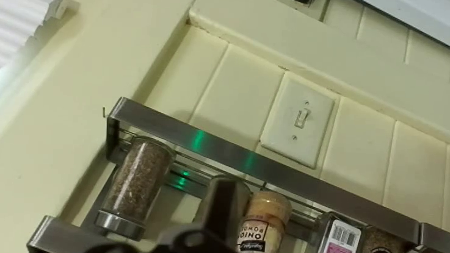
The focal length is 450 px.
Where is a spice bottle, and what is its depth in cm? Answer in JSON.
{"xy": [138, 178], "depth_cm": 40.4}
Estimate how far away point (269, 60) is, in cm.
59.1
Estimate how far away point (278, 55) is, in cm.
58.3
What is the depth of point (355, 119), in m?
0.59
